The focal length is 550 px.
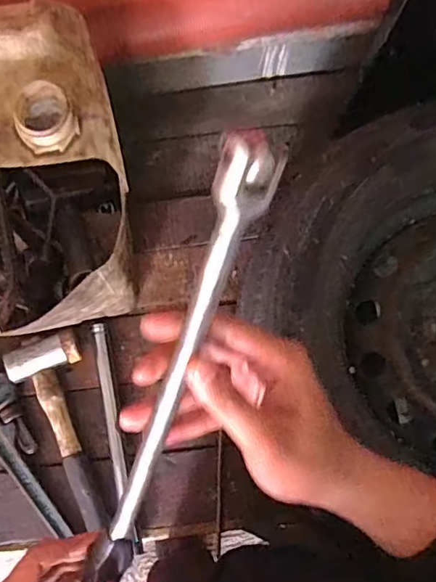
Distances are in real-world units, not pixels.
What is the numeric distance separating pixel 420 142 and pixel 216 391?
1.535ft

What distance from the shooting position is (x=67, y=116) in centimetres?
49.8

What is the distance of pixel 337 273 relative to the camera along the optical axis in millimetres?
612

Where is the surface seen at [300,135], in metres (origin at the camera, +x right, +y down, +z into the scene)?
(0.118, -0.220, 0.845)

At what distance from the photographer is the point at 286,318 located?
1.880 feet

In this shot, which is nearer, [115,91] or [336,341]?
[336,341]

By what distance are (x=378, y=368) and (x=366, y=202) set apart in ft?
0.597

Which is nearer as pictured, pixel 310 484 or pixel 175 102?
pixel 310 484

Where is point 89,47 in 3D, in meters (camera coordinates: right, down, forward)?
(-0.121, -0.222, 0.537)

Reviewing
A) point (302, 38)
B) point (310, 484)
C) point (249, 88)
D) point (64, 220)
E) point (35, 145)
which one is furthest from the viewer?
point (249, 88)

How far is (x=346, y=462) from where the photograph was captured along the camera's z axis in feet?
0.985

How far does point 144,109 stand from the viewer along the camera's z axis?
32.21 inches

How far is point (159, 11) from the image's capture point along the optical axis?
2.065 ft

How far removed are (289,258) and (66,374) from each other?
13.31 inches

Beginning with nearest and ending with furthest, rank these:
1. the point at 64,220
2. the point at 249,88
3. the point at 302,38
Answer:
the point at 64,220 < the point at 302,38 < the point at 249,88

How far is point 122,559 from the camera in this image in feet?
1.139

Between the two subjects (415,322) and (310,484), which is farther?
(415,322)

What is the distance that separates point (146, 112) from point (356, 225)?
36.8cm

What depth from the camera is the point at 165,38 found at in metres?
0.675

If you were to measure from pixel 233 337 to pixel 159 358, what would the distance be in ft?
0.137

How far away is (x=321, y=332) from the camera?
0.582 meters

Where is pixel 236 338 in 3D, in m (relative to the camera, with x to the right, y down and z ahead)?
(0.010, 0.027, 0.298)

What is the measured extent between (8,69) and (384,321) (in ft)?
1.490
